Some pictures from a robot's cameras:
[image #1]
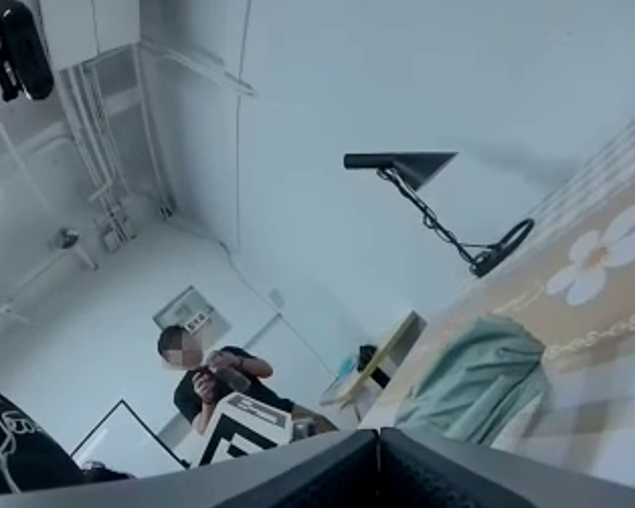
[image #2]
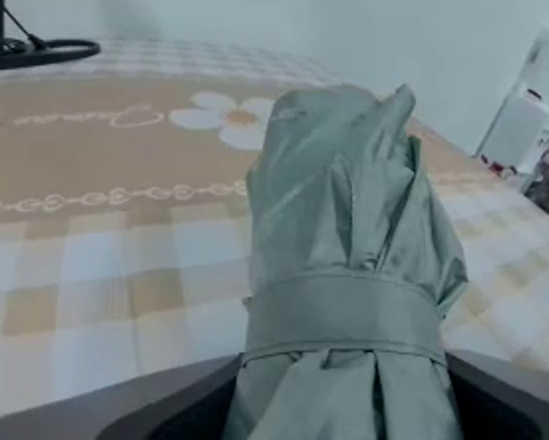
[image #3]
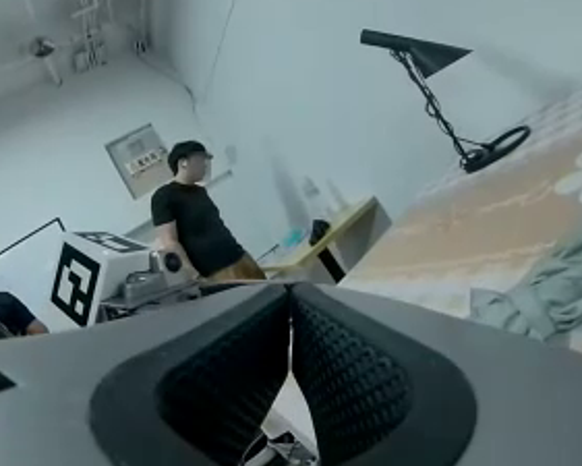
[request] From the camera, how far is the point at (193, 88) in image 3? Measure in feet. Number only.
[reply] 8.4
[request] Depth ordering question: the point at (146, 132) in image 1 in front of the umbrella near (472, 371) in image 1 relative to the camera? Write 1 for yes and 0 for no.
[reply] 0
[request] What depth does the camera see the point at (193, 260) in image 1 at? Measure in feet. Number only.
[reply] 9.8
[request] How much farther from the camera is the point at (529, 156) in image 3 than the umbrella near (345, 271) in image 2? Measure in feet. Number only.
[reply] 1.7
